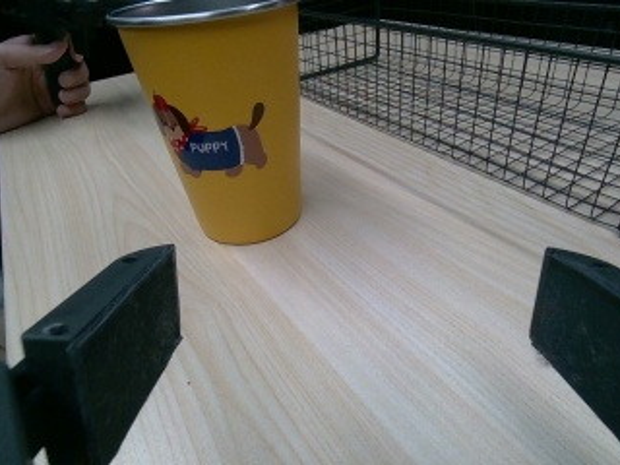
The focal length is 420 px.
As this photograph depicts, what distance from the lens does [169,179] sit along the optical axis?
299 mm

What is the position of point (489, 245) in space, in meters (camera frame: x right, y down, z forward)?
(0.088, 0.006, 0.206)

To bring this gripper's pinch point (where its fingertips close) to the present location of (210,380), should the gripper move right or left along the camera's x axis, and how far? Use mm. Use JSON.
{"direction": "left", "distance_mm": 47}

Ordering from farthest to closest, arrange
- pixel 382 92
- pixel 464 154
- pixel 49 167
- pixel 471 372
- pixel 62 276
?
pixel 382 92
pixel 49 167
pixel 464 154
pixel 62 276
pixel 471 372

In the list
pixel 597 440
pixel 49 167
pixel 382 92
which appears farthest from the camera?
pixel 382 92

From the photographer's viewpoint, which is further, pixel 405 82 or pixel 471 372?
pixel 405 82

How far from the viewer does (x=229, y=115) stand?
178 mm

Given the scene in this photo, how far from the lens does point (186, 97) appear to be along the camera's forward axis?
6.78 inches

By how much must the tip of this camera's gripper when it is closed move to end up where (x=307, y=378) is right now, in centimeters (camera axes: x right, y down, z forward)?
(-1.1, 4.7, 4.1)

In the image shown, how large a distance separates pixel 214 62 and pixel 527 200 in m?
0.181

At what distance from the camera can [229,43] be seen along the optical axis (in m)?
0.160

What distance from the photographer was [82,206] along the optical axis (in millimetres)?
277

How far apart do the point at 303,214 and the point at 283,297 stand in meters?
0.069

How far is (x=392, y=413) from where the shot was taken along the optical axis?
0.455 ft

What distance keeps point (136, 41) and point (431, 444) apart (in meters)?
0.177

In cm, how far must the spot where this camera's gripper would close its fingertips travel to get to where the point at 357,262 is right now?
9.3

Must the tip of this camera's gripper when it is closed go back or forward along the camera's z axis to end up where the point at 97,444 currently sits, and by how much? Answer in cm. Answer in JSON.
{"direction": "back", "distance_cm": 5.0}

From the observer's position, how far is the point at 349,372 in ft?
0.503

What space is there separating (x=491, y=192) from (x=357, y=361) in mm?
143

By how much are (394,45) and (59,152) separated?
17.16 inches

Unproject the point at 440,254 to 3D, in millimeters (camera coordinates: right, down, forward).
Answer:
(63, 11, 203)

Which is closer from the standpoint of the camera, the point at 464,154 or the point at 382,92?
the point at 464,154

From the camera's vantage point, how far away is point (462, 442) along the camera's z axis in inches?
5.06

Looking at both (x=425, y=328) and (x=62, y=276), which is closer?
(x=425, y=328)

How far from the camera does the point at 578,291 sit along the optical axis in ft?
0.261

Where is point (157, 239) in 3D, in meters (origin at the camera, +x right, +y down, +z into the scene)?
(-0.086, 0.004, 0.238)
